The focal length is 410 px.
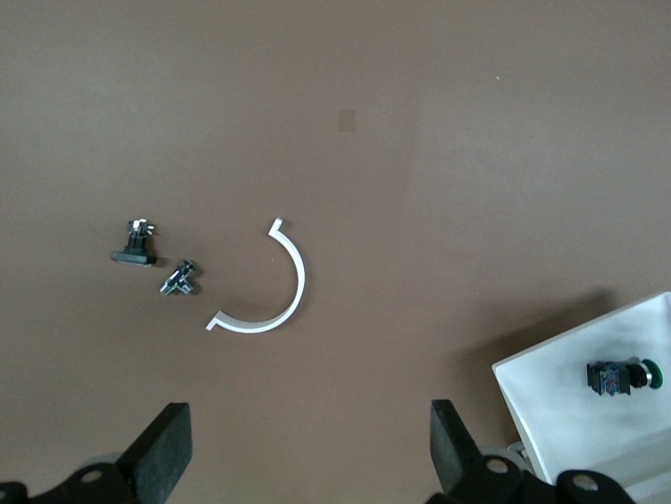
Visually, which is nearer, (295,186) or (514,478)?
(514,478)

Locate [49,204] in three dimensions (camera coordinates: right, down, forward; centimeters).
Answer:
(-41.7, -7.5, 58.0)

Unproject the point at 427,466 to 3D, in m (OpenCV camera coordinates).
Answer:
(0.144, 0.341, 0.656)

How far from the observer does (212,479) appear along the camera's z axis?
658mm

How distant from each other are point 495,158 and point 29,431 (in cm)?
82.8

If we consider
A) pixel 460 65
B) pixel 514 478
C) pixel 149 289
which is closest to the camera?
pixel 514 478

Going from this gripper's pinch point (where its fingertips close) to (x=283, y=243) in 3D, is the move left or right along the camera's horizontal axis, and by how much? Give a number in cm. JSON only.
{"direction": "left", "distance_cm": 6.8}

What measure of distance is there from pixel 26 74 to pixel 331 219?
461 millimetres

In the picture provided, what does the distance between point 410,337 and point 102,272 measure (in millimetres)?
471

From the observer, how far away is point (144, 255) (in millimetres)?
572

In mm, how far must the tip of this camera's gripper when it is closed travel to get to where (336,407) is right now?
504

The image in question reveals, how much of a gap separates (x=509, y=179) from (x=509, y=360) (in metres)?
0.25

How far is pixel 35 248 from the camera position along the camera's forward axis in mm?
591

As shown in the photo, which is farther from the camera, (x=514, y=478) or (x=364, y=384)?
(x=364, y=384)

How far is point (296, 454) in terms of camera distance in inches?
25.62

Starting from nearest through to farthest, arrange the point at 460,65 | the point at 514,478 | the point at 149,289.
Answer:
1. the point at 514,478
2. the point at 460,65
3. the point at 149,289

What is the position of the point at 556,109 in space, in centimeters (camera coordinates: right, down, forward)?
(30.2, -20.4, 56.0)

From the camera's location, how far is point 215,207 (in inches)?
22.93

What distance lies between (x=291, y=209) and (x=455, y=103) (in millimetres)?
271

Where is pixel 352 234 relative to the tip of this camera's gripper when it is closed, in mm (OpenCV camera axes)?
(31, -94, 426)

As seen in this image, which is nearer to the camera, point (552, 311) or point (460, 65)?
point (460, 65)

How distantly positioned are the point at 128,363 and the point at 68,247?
0.20 meters

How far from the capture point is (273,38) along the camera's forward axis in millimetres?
543

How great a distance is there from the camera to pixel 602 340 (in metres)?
0.54

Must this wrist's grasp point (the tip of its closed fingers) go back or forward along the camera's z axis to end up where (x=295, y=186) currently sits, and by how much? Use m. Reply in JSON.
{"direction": "forward", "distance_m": 0.414}

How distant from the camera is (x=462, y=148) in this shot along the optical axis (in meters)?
0.57

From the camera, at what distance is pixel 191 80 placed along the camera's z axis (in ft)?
1.81
